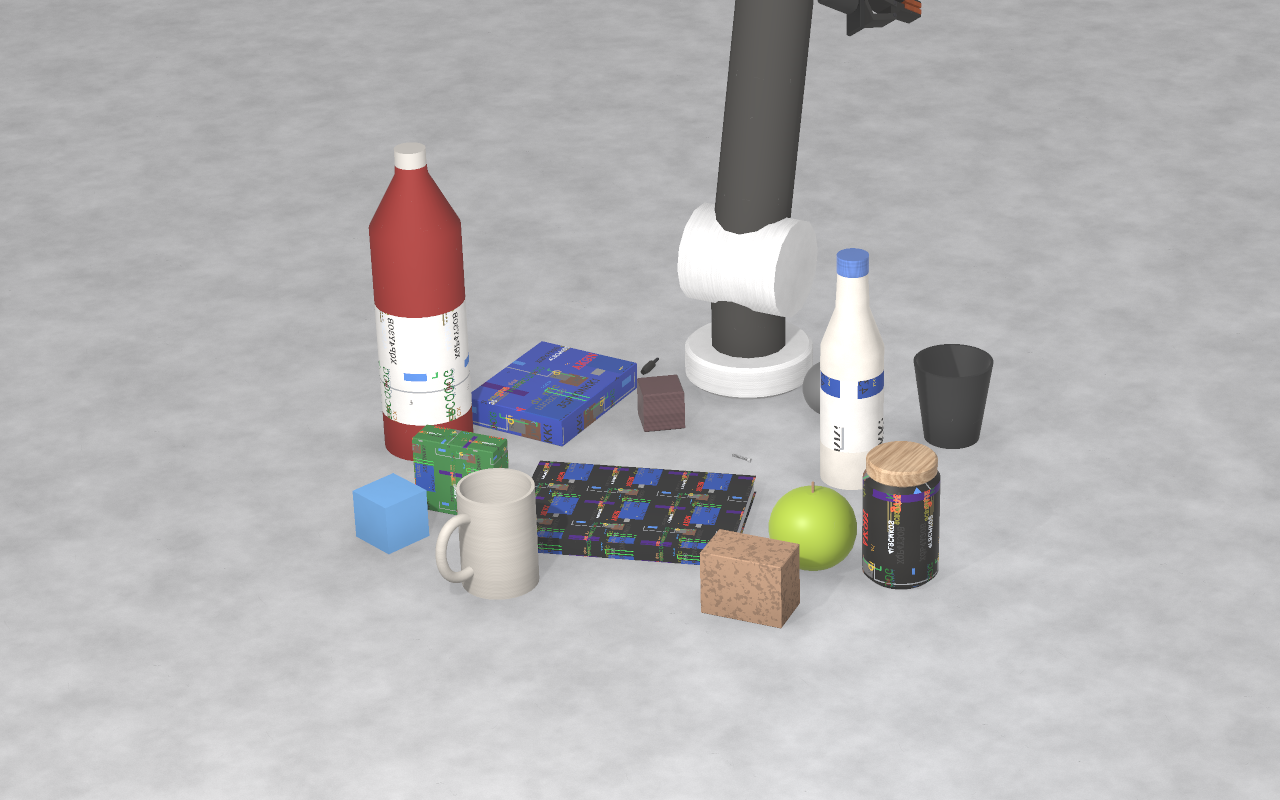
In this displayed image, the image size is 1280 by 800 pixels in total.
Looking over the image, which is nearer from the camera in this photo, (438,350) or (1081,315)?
(438,350)

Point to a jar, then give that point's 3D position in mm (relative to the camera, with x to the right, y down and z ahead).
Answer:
[901,515], at (230, 101, 2511)

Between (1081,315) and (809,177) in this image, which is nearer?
(1081,315)

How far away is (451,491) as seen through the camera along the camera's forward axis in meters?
2.685

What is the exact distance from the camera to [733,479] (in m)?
2.707

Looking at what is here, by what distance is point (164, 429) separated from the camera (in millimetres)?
2872

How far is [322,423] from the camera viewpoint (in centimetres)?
287.5

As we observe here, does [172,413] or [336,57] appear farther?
[336,57]

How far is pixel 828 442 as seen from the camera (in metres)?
2.709

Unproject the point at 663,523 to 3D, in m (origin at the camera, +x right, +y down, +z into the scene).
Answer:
(0.022, 0.114, 2.634)

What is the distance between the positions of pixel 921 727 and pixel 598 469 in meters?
0.509

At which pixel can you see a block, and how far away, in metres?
[661, 403], 2.826 metres

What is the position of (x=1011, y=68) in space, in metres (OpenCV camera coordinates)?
(0.485, -0.433, 3.737)

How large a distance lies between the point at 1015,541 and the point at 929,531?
131 mm

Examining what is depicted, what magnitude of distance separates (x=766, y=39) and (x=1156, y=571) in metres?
0.654

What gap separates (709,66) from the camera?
3775mm

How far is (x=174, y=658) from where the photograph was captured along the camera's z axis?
8.136 ft

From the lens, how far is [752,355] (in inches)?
114.24

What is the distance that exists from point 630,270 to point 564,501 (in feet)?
1.873
